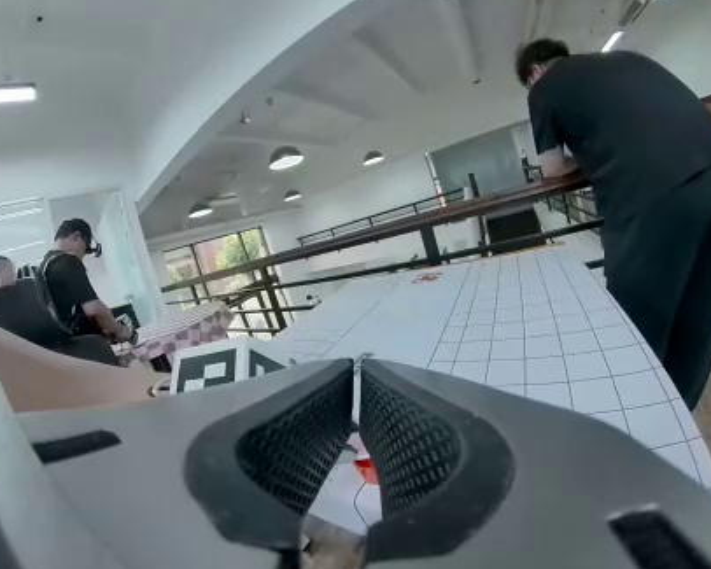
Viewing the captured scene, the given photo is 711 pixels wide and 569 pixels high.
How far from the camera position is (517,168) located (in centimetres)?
501.5

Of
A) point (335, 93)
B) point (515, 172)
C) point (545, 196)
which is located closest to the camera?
point (545, 196)

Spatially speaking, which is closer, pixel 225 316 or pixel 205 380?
pixel 205 380

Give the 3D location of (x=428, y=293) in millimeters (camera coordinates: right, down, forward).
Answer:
(253, 34, 912)

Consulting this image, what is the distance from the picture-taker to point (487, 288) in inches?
30.63

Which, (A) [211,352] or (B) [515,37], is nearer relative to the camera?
(A) [211,352]

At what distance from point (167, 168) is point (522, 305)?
10.140ft

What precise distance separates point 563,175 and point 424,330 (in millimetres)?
880

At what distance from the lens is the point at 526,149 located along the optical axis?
4.746 m

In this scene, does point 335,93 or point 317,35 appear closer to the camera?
point 317,35

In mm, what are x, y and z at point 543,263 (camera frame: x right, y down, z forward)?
(628, -50, 774)

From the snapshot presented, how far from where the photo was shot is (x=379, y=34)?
107.13 inches

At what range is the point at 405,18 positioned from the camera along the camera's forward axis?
2457 millimetres

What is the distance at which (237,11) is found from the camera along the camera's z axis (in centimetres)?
115.5

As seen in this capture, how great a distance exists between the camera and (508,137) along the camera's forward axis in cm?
479.4

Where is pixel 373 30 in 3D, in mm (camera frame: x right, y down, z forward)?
(250, -3467, 2628)

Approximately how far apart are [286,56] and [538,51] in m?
1.362

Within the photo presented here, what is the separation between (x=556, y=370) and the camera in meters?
0.382

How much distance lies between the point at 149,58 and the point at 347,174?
508.6 centimetres

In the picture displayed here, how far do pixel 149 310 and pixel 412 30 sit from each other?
17.652 feet

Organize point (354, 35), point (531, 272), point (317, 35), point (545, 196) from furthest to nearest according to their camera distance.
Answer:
point (354, 35) → point (317, 35) → point (545, 196) → point (531, 272)

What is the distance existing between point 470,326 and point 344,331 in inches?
14.99

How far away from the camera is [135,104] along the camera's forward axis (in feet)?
7.102
